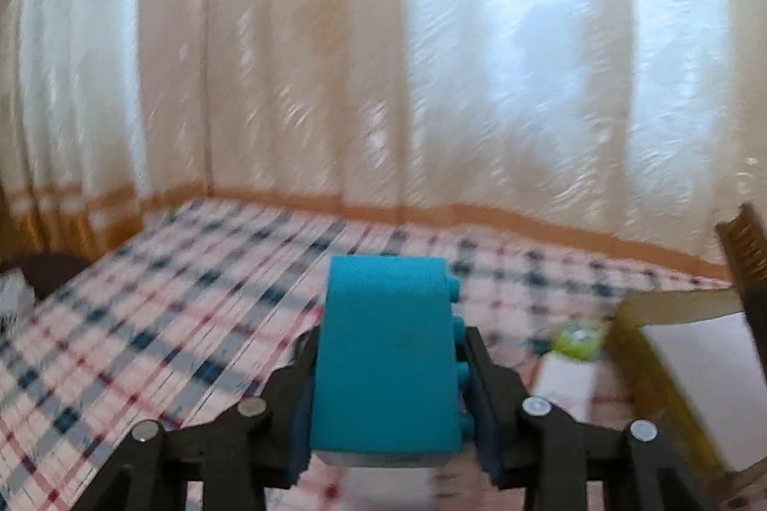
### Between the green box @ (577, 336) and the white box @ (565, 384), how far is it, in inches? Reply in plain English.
The distance separating the white box @ (565, 384) and the green box @ (577, 336) is roughly 2.1 inches.

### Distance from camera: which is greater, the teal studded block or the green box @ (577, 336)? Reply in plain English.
Of the teal studded block and the green box @ (577, 336), the camera is farther from the green box.

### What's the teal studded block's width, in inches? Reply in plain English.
The span of the teal studded block from edge to edge is 1.5 inches.

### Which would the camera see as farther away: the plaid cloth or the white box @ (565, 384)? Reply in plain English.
From the camera's viewpoint, the farther of the plaid cloth and the white box @ (565, 384) is the plaid cloth.

